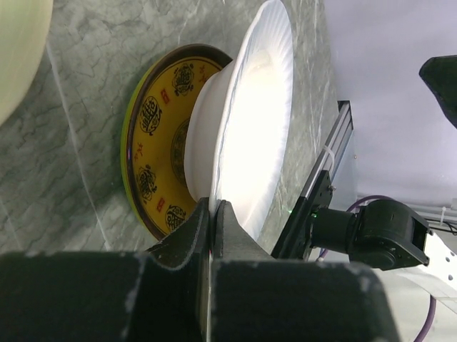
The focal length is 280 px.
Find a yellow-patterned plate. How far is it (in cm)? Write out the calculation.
Position in the image: (161, 106)
Endpoints: (144, 225), (188, 45)
Apparent size = sqrt((188 - 144)^2 + (225 - 45)^2) = 185 px
Real size ≈ 12.1 cm
Depth = focal length * real size / apparent size = 280 * 12.1 / 185 = 18.3 cm
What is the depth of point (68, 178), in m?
0.151
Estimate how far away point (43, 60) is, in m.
0.137
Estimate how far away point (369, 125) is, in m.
0.603
